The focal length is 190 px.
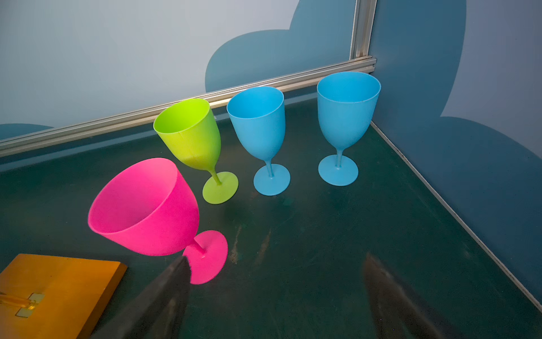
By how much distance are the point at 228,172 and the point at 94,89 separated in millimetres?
395

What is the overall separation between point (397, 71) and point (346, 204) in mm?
288

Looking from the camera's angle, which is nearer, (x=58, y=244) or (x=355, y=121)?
(x=355, y=121)

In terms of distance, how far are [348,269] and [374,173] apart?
0.173 meters

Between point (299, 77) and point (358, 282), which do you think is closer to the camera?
point (358, 282)

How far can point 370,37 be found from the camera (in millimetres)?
464

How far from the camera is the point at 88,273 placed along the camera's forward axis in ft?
0.950

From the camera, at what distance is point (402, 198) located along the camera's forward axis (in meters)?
0.316

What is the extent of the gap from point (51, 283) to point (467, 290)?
1.859ft

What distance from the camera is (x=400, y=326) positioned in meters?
0.075

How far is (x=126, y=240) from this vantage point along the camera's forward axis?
0.563ft

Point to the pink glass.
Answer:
(147, 208)

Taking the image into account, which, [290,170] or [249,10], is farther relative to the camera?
[249,10]

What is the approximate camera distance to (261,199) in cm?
35.8

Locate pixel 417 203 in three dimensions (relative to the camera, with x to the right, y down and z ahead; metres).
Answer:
(0.234, 0.073, 0.307)

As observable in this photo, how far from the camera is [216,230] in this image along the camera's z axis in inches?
12.96

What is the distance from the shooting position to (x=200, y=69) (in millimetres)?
489

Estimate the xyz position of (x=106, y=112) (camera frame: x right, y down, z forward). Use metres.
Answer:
(-0.444, -0.106, 0.507)
